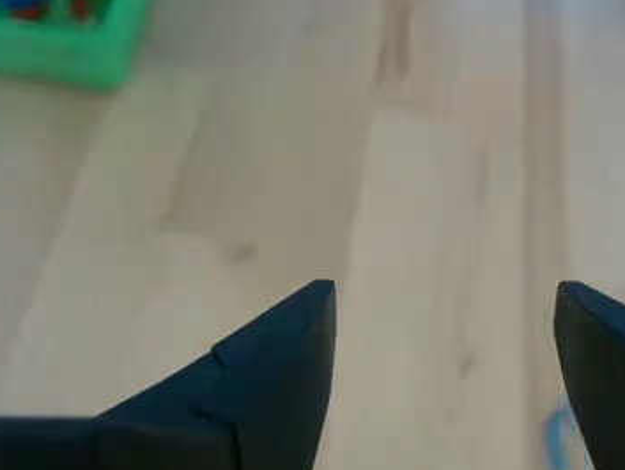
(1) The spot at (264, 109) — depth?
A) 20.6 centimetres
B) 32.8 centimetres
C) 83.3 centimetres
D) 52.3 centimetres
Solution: B
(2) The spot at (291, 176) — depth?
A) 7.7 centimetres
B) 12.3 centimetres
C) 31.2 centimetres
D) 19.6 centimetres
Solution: C
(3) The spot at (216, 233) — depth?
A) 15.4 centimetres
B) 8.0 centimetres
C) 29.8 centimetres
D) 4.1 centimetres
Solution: C
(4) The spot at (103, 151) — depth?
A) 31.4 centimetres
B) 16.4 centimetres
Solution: A
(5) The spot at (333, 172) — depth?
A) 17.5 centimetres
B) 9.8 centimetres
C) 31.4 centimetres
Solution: C
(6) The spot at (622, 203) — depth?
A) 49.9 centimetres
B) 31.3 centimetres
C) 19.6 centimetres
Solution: B
